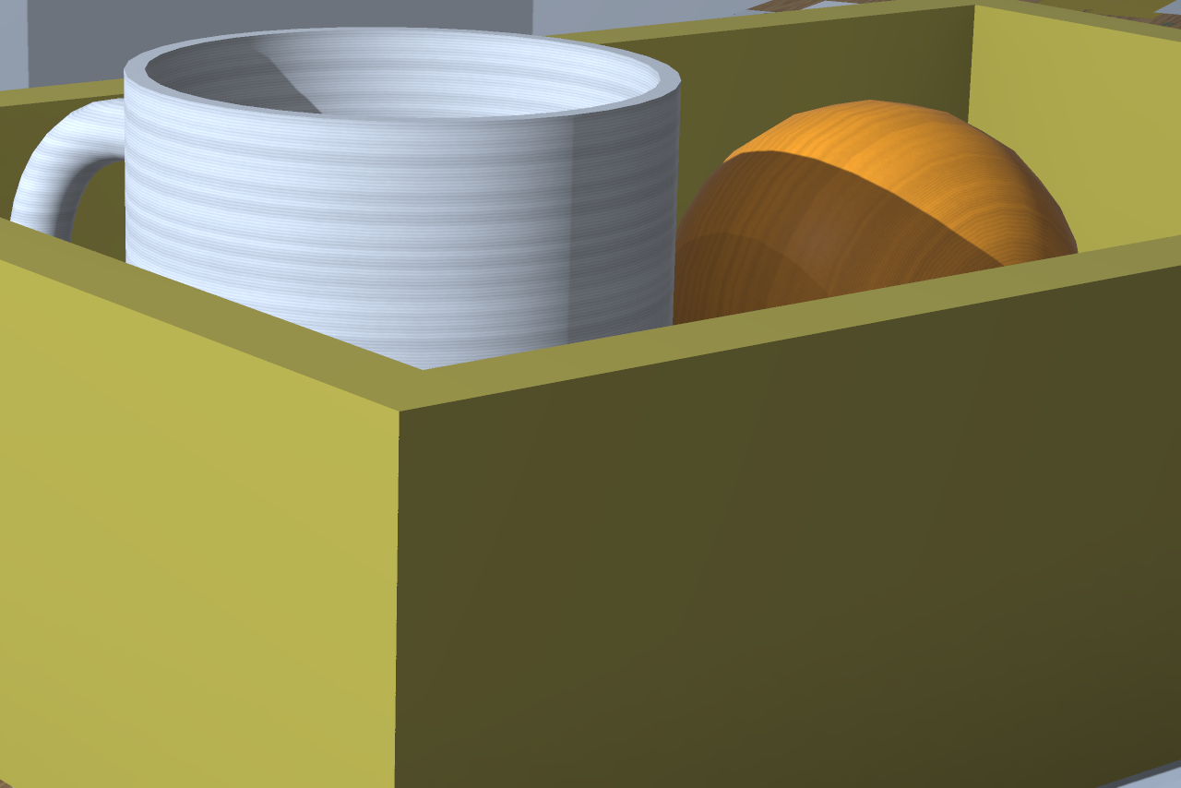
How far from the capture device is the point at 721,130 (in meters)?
0.64

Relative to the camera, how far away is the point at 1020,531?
1.429ft

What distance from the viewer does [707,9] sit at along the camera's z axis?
3969 millimetres

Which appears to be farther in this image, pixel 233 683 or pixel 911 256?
pixel 911 256

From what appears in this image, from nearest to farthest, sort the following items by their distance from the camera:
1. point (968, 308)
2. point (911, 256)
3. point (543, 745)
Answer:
point (543, 745), point (968, 308), point (911, 256)

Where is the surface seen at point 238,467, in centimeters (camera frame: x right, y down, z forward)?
(-4.3, 0.9, 39.0)

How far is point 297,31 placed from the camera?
50.5 centimetres

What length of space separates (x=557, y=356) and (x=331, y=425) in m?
0.03

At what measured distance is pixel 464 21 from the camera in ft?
12.91

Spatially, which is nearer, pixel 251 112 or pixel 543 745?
pixel 543 745

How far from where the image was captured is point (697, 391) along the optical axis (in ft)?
1.28

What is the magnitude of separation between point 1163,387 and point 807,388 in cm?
6.9

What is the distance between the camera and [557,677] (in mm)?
387

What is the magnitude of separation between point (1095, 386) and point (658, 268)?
67 mm

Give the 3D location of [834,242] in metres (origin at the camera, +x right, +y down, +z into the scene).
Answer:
(0.040, -0.025, 0.522)

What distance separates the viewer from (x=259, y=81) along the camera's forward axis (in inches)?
19.80

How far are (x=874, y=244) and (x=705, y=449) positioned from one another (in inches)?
5.29

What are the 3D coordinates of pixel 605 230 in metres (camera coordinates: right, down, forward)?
(0.002, -0.023, 0.452)

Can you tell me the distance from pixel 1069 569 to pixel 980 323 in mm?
43

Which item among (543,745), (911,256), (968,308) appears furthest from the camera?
(911,256)

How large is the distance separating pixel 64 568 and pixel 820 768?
0.339 ft

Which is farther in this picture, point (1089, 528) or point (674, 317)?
point (674, 317)

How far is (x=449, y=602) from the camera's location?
1.224 ft
